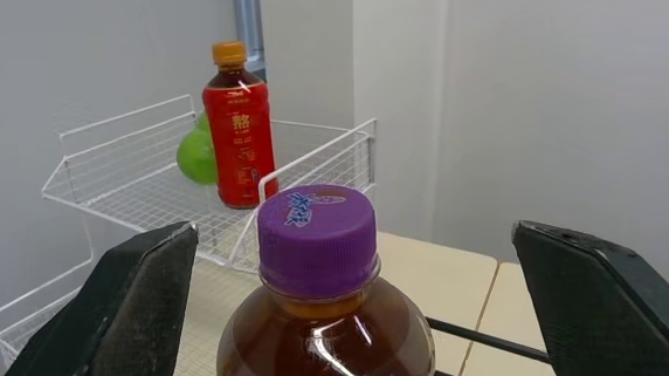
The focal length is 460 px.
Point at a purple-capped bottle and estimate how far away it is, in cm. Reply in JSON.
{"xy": [328, 355], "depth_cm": 9.9}
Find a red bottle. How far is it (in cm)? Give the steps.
Pixel: (236, 97)
Edge pixels: (229, 42), (247, 208)
Size in the image = √((247 - 229)² + (208 - 42)²) = 167 px
Actual size ≈ 12.7 cm
Distance = focal length · actual size / size in the image = 460 · 12.7 / 167 = 35.0 cm
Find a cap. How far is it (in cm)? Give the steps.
Pixel: (317, 228)
Edge pixels: (260, 245), (375, 239)
Size in the image = √((375 - 260)² + (245 - 239)²) = 115 px
Actual size ≈ 2.5 cm
Distance = focal length · actual size / size in the image = 460 · 2.5 / 115 = 10.0 cm
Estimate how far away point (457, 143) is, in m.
0.85
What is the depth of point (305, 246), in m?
0.09
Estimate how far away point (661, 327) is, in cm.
6.1
